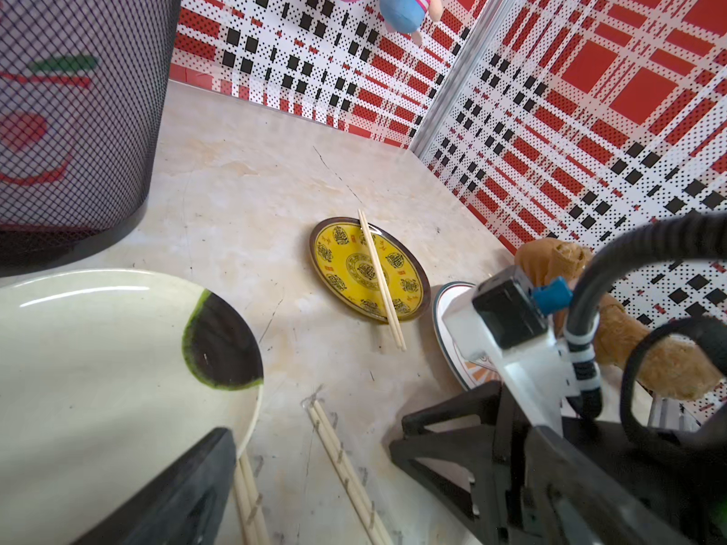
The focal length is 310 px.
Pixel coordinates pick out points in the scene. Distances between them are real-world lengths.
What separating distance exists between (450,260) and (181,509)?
44.8 centimetres

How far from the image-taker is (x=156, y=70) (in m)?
0.192

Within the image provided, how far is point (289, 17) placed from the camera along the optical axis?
0.528 meters

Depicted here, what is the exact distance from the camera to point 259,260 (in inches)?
11.56

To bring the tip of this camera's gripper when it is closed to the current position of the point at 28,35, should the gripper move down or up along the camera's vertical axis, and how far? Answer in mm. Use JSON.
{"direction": "up", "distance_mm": 140}

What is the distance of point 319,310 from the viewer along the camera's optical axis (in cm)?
28.4

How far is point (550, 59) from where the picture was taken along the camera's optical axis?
2.037 feet

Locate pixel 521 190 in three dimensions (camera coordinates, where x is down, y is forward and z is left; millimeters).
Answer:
(-178, 688, -366)

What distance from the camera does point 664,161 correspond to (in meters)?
0.510

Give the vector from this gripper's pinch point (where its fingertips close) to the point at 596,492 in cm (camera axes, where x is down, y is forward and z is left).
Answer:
(-0.6, -3.4, -4.4)

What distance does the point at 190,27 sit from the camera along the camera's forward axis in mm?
477

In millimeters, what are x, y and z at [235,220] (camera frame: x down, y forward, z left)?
(-49, 315, 128)

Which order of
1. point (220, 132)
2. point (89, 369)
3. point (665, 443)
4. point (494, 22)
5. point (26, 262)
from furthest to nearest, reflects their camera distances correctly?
point (494, 22), point (220, 132), point (26, 262), point (89, 369), point (665, 443)

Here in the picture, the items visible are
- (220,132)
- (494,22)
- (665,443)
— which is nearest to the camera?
(665,443)

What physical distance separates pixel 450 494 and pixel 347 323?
14.7 centimetres

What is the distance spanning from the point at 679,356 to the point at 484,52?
0.704 meters

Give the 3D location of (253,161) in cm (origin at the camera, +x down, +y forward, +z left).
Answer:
(-13.6, 40.8, 14.3)

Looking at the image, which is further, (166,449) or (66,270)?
(66,270)

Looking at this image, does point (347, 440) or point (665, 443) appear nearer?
point (665, 443)

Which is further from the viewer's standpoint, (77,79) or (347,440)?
(347,440)

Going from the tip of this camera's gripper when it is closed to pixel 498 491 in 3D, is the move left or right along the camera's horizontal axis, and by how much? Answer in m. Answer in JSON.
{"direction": "right", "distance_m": 0.069}

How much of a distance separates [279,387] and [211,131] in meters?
0.344

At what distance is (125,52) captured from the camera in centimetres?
16.4

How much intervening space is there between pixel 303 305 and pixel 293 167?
0.793 feet

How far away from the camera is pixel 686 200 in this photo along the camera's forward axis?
1.621 ft

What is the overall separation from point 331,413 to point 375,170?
0.471m

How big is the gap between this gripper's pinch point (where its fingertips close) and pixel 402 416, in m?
0.165
